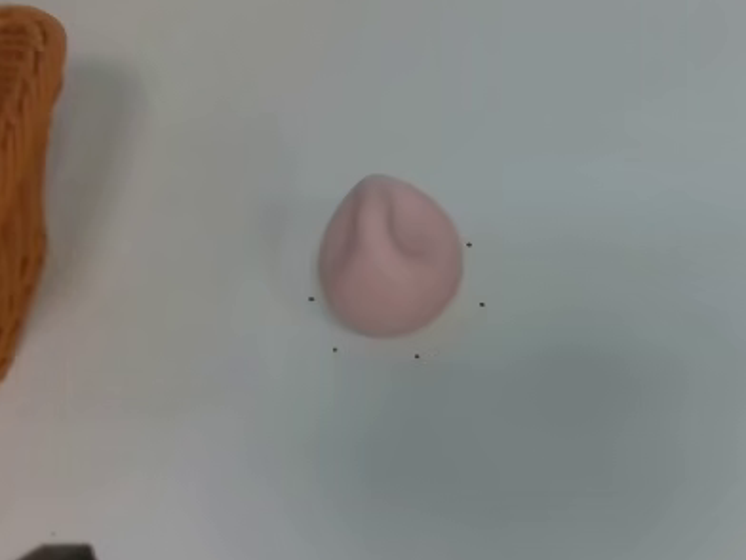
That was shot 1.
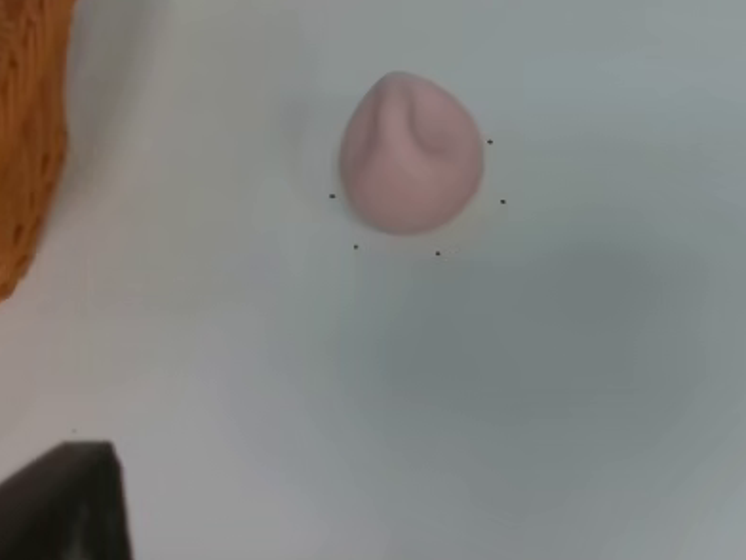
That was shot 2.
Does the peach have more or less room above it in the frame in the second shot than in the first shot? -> less
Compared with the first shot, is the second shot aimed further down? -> yes
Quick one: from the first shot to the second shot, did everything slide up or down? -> up
